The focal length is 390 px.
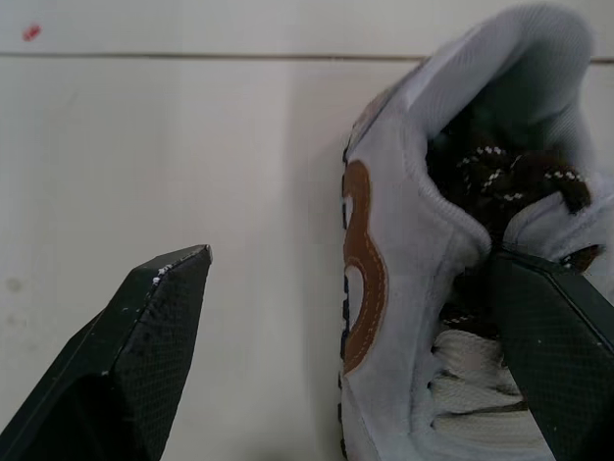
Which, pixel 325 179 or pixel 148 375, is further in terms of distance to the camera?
pixel 325 179

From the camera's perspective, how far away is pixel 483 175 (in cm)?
9.4

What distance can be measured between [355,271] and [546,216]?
1.91 inches

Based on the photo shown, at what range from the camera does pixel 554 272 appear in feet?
0.25

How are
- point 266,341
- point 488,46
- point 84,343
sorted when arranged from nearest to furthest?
1. point 84,343
2. point 488,46
3. point 266,341

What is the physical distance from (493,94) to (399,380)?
0.08 m

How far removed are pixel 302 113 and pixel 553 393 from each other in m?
0.13

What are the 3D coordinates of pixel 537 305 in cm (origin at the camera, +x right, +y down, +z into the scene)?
(4.5, 1.5, 7.5)

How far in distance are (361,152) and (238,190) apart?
0.203 feet

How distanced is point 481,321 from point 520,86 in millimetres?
60

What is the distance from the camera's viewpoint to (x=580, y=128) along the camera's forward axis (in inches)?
3.92

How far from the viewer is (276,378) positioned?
140 millimetres

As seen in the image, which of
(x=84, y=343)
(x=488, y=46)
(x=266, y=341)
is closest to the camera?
(x=84, y=343)

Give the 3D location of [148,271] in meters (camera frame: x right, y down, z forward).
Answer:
(-0.031, 0.008, 0.076)

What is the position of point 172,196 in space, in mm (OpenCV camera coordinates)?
(-54, -14, 154)

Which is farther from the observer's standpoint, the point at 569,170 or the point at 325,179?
the point at 325,179

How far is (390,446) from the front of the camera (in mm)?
104

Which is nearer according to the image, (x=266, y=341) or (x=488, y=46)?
(x=488, y=46)

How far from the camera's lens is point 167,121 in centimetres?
16.1

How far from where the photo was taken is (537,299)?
7.5 cm

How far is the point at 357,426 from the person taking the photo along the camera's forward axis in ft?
0.36

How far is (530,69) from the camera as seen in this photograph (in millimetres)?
95

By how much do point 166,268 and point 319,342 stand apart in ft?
0.27
